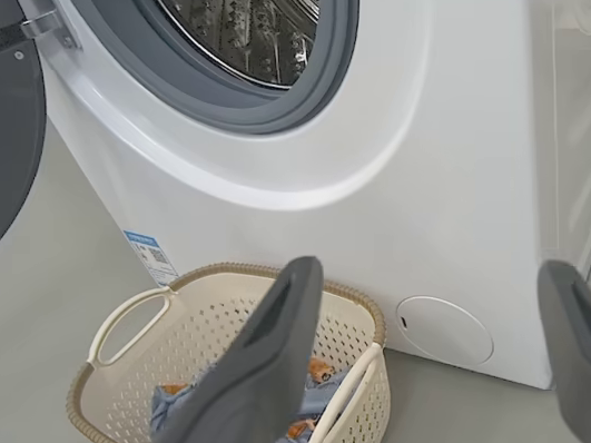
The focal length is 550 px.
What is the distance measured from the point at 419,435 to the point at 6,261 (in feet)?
2.822

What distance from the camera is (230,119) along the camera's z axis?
55.1cm

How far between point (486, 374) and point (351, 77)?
0.357m

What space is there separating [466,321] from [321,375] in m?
0.181

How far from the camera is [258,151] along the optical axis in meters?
0.560

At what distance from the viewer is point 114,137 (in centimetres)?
66.0

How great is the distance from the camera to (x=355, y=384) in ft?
1.489

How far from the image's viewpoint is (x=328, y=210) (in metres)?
0.524

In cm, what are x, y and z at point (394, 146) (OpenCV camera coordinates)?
(7.8, -5.9, 42.9)

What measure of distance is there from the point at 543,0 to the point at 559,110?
0.313 ft

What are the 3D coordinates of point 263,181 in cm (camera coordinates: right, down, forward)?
(-3.1, -4.1, 58.2)

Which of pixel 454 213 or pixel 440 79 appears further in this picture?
pixel 454 213

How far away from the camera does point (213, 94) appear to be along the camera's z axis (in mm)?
573

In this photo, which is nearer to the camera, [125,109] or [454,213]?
[454,213]

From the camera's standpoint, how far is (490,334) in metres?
0.507

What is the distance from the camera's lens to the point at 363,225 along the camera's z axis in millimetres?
509

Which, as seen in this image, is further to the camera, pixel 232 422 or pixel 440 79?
pixel 440 79

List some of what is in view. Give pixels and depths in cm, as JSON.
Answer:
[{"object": "basket", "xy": [167, 375], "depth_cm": 65.8}]
